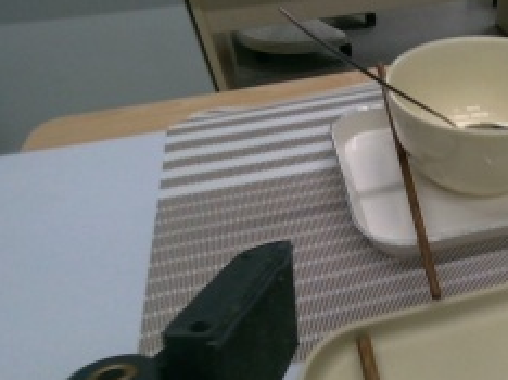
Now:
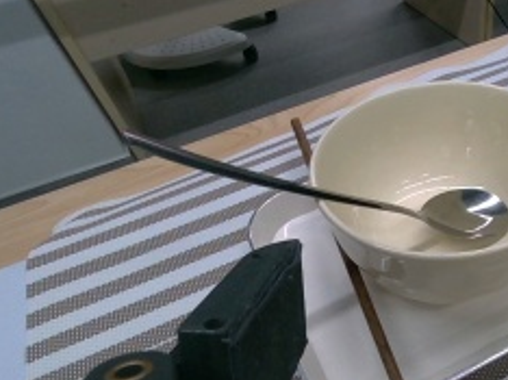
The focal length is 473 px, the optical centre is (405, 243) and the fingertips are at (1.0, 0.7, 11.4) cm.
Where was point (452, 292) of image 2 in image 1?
[474, 178]
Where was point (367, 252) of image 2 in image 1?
[418, 130]
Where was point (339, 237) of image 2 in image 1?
[398, 125]
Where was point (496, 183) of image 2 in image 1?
out of view
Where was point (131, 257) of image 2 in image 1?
[241, 139]
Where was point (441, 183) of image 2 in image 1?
[481, 118]
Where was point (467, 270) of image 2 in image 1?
[484, 147]
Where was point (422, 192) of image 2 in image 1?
[465, 122]
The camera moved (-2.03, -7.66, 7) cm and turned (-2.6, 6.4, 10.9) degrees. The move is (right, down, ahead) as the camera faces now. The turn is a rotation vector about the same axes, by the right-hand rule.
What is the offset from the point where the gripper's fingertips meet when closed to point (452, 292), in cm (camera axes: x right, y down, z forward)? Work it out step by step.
In image 1: (474, 178)
Lens distortion: small
Without the rotation = (474, 178) rotated by (2.6, -6.4, -10.9) degrees = (406, 150)
Shift in y = 150 − 292 = -142 px
Pixels from centre = 150 − 243 = -93 px
Depth = (focal length × move down − pixels from centre × move ahead) ÷ shift = (473 × (-7.66) − (-93) × 7) ÷ (-142) = (-3623.18 − (-651)) ÷ (-142) = -2972.18 ÷ (-142) = 20.9 cm
Right of the camera = (x − centre x) × depth ÷ focal length = (452 − 405) × 20.9 ÷ 473 = 2.1 cm
Down from the camera = (y − centre y) × depth ÷ focal length = (292 − 243) × 20.9 ÷ 473 = 2.2 cm
Offset = (right, down, depth) − fingertips = (2.1, 2.2, 20.9) − (1.0, 0.7, 11.4) = (1.1, 1.5, 9.5) cm
Between the fingers? no
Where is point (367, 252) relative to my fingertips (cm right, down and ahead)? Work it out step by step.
In image 1: (418, 130)
Lens distortion: small
Without the rotation = (418, 130) rotated by (2.6, -6.4, -10.9) degrees = (341, 111)
Shift in y = 111 − 252 = -141 px
Pixels from centre = 111 − 243 = -132 px
Depth = (focal length × move down − pixels from centre × move ahead) ÷ shift = (473 × (-7.66) − (-132) × 7) ÷ (-141) = (-3623.18 − (-924)) ÷ (-141) = -2699.18 ÷ (-141) = 19.1 cm
Right of the camera = (x − centre x) × depth ÷ focal length = (367 − 405) × 19.1 ÷ 473 = -1.5 cm
Down from the camera = (y − centre y) × depth ÷ focal length = (252 − 243) × 19.1 ÷ 473 = 0.4 cm
Offset = (right, down, depth) − fingertips = (-1.5, 0.4, 19.1) − (1.0, 0.7, 11.4) = (-2.5, -0.3, 7.7) cm
Between the fingers? no
